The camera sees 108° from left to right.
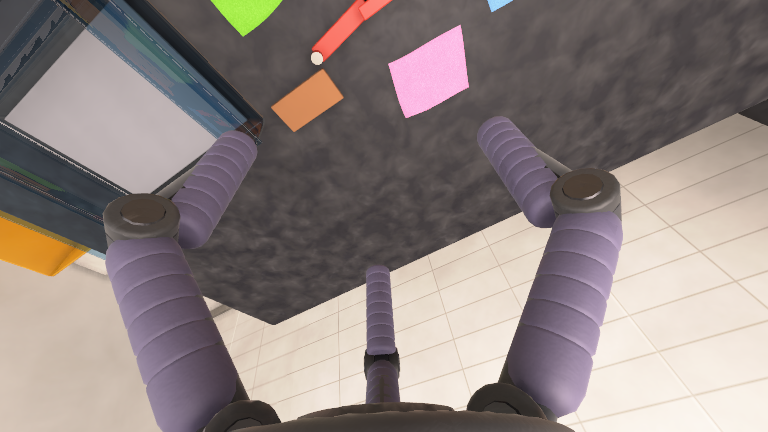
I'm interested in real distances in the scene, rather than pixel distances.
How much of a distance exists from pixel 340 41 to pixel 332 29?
0.054 ft

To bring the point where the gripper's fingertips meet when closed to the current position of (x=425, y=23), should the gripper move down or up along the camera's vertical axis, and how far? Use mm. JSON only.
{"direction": "up", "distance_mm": 252}

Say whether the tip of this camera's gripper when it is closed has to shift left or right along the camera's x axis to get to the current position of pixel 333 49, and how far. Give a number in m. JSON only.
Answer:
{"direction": "left", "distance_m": 0.063}

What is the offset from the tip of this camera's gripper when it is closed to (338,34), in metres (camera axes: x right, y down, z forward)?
(-0.054, -0.230, 0.244)

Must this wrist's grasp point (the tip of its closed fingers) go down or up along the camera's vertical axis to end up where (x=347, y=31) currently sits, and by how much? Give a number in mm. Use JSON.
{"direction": "up", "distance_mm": 233}

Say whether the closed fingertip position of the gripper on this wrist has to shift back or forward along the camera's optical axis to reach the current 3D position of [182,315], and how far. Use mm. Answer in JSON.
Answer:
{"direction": "back", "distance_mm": 73}

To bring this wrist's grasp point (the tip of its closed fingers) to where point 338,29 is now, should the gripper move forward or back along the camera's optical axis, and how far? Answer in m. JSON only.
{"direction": "forward", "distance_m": 0.241}

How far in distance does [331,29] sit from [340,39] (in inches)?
0.61

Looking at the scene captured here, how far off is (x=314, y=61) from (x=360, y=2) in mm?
91

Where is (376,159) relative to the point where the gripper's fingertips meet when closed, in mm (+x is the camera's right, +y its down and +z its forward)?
(-8, -95, 395)

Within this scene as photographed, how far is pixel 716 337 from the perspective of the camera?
2.522 feet

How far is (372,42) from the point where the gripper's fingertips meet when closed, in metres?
0.35

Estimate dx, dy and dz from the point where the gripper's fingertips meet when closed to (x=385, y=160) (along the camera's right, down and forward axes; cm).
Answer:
(0.8, -9.4, 39.9)

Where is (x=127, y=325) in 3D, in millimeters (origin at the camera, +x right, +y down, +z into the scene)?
(-51, 22, 56)

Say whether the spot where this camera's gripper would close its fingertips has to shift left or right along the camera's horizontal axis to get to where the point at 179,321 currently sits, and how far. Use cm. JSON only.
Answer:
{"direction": "left", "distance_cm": 3.5}

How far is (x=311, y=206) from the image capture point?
0.58m

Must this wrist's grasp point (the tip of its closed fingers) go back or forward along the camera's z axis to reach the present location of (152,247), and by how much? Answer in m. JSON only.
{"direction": "back", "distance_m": 0.067}

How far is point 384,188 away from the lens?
57.4cm

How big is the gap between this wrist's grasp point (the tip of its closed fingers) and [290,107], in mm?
365

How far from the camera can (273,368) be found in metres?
1.51
